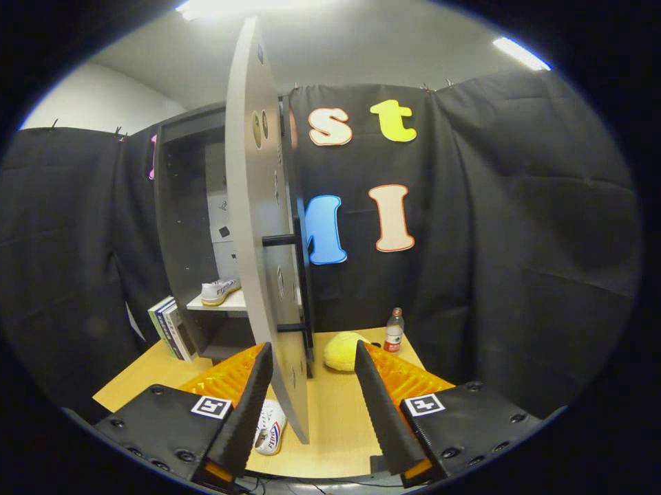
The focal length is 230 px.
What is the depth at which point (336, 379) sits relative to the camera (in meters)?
0.582

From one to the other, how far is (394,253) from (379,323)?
38.4cm

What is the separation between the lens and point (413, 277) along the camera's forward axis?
945 millimetres

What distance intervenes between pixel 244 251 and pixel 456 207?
0.966 m

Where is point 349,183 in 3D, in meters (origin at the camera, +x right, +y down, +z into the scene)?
(0.081, -0.306, 0.900)

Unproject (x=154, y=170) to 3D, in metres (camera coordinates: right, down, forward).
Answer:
(-0.467, -0.247, 0.437)

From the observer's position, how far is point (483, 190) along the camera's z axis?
766 millimetres

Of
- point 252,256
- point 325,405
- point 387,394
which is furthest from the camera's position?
point 325,405

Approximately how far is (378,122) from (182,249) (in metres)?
0.967

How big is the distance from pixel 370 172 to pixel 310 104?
467 mm

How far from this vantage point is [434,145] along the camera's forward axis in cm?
84.0

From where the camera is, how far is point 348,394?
0.504m

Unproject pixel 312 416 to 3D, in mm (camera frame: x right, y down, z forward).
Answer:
(-37, 495, 419)

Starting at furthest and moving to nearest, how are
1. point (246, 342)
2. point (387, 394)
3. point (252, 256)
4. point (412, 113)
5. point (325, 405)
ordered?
point (412, 113)
point (246, 342)
point (325, 405)
point (252, 256)
point (387, 394)

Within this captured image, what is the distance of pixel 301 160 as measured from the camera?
0.876m

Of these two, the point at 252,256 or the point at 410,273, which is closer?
the point at 252,256

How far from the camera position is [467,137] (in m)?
0.754

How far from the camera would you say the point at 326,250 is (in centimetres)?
93.6

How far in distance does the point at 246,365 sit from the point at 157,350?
3.209 ft

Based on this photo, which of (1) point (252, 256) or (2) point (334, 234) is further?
(2) point (334, 234)

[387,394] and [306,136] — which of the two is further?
[306,136]

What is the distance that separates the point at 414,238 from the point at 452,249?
0.624 feet

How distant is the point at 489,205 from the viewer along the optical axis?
2.484ft
